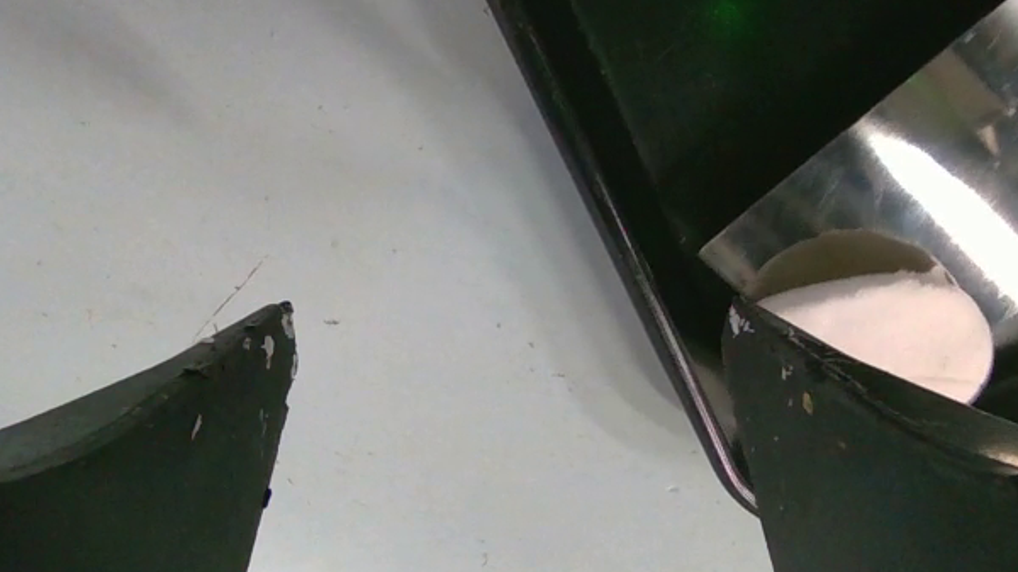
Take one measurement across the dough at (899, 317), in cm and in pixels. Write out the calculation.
Real size ≈ 4.6 cm
Edge pixels: (816, 283), (994, 356)
Size in the image = sqrt((994 - 816)^2 + (356 - 283)^2) = 192 px
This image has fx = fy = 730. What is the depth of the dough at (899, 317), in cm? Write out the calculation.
Distance = focal length * real size / size in the image = 730 * 4.6 / 192 = 17.5 cm
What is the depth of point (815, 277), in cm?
17.0
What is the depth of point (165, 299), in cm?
20.9
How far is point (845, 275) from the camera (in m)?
0.17
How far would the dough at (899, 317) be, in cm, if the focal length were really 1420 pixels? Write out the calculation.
Distance = focal length * real size / size in the image = 1420 * 4.6 / 192 = 34.0 cm
